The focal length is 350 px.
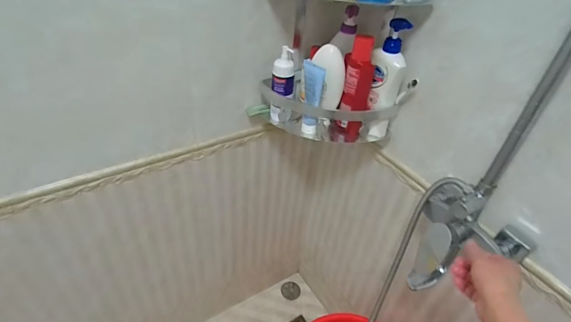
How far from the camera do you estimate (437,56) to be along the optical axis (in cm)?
66.0

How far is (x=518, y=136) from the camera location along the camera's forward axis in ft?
1.745

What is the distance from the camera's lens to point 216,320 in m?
1.386

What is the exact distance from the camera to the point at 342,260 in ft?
4.014

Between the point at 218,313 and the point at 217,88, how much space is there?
3.283 ft

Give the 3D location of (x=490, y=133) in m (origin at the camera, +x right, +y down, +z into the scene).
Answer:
(0.373, -0.051, 0.633)

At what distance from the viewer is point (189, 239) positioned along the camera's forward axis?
104.2cm

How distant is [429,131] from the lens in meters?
0.732

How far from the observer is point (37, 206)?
2.347 feet

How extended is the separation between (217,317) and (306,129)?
972 mm

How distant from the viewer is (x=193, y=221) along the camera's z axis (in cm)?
100.9

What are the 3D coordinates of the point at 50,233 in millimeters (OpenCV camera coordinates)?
(-525, 160, 776)

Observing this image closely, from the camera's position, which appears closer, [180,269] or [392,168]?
[392,168]

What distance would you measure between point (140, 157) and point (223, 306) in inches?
33.76

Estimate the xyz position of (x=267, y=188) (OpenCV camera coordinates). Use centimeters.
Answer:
(-5.6, 8.9, 111.3)

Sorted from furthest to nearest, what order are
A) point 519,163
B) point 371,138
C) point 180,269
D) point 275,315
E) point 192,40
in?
point 275,315
point 180,269
point 371,138
point 192,40
point 519,163

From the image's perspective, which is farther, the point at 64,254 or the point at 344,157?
the point at 344,157

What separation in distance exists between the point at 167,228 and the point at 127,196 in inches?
7.18

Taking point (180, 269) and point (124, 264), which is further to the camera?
point (180, 269)

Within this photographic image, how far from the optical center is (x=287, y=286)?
1.537m

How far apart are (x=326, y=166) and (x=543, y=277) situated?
24.30 inches

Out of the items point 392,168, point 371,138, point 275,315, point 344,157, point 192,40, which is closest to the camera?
point 192,40

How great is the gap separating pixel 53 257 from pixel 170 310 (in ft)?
1.659
